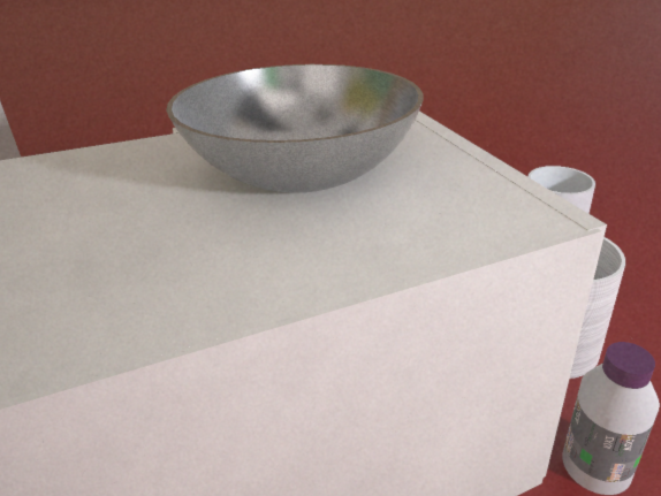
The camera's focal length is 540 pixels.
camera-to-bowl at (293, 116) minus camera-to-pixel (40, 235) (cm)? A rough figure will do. I'd say 9 cm.
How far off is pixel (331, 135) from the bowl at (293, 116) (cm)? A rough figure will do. Around 3 cm, point to point.
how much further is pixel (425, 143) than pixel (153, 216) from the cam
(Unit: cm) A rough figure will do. Around 7 cm, I think.
